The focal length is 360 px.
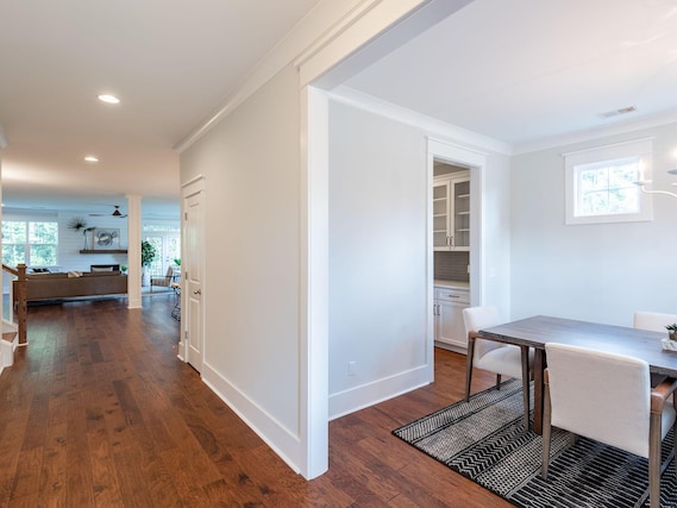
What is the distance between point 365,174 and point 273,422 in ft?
6.72

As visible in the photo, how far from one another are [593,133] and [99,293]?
10233 millimetres

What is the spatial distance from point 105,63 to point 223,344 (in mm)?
2328

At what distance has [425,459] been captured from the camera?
228 cm

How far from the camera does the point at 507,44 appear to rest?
2.24 meters

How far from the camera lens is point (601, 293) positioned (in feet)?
12.8

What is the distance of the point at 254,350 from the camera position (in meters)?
2.71

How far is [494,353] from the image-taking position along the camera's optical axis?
3034mm

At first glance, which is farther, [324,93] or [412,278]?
[412,278]

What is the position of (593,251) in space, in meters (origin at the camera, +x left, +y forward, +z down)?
(-2.78, 3.96, -0.03)

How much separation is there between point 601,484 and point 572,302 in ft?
8.25

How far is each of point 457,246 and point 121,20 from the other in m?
4.12

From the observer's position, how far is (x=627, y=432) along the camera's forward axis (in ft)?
5.88

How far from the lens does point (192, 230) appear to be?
4.03 metres

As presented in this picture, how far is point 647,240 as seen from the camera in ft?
11.8

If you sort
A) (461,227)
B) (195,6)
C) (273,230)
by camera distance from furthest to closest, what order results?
(461,227) → (273,230) → (195,6)

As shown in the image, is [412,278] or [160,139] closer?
[412,278]

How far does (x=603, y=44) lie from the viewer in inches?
88.5

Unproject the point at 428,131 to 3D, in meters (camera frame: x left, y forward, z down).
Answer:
(-0.90, 3.57, -1.22)

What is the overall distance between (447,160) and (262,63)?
7.27 feet

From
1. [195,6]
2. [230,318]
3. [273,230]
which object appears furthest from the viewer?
[230,318]

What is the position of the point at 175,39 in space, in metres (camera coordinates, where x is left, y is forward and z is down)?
(0.98, 2.13, -1.28)

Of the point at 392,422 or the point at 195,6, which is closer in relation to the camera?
the point at 195,6
